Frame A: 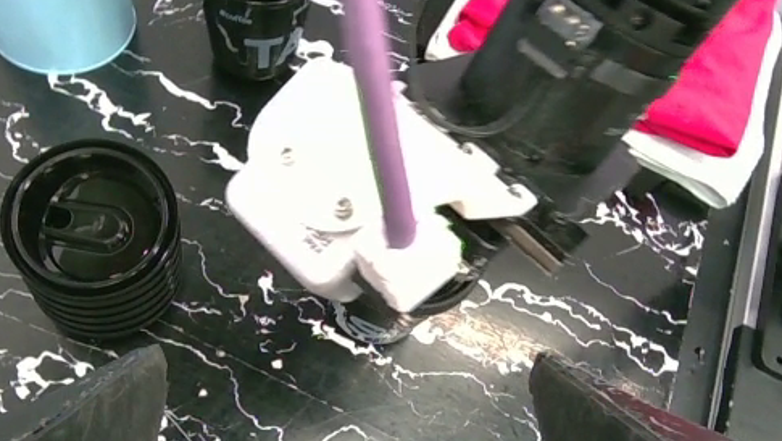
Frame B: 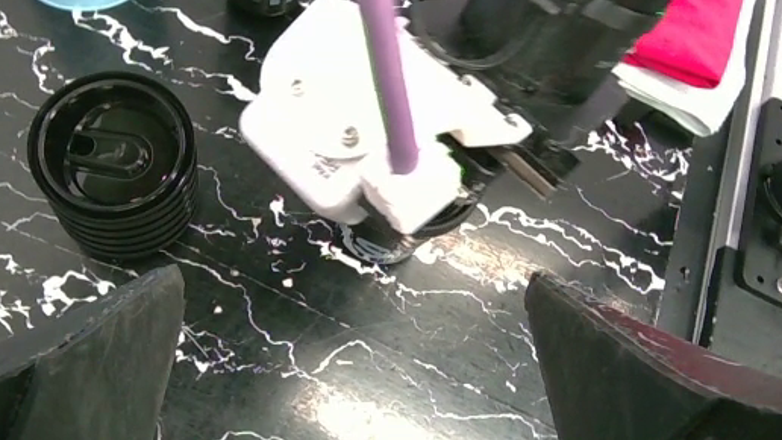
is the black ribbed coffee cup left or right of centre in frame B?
left
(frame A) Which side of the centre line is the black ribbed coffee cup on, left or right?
left
